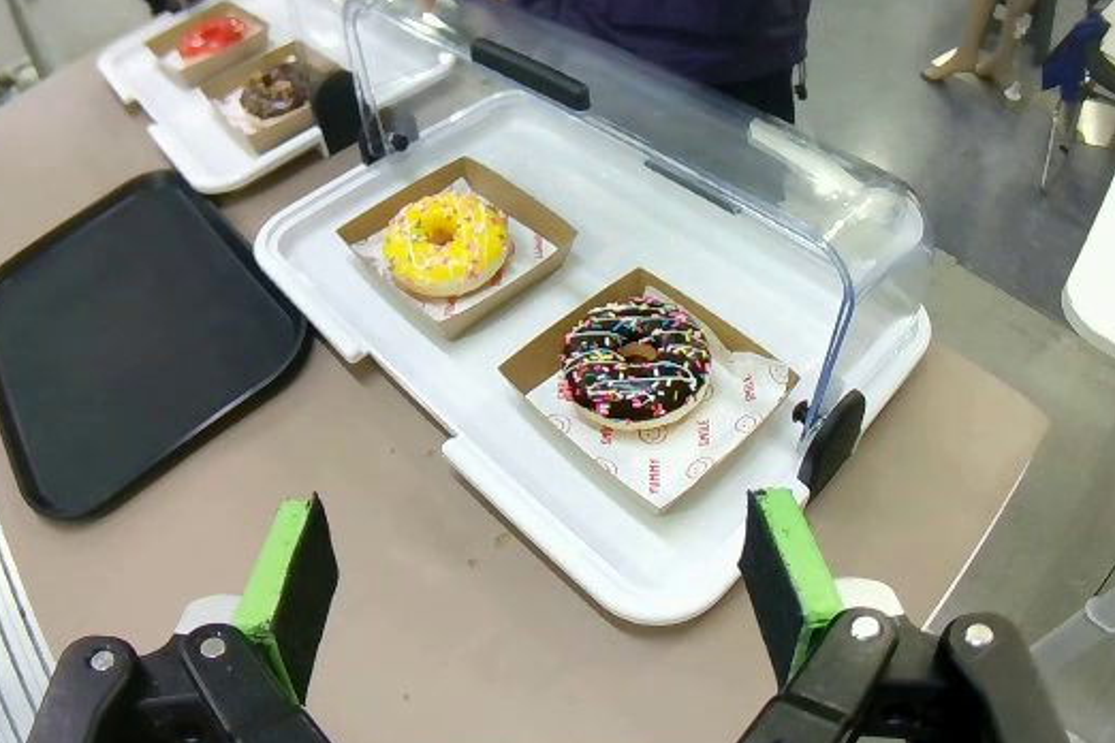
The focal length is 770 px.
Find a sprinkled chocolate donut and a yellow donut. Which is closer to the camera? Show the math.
Sprinkled chocolate donut: pixel (635, 359), depth ≈ 48.0 cm
Yellow donut: pixel (445, 246), depth ≈ 55.5 cm
Depths: 48.0 < 55.5
Answer: sprinkled chocolate donut
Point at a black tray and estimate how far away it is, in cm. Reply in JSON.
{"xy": [137, 327], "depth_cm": 55.8}
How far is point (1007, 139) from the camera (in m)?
2.197
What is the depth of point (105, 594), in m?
0.395
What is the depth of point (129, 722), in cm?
7.5
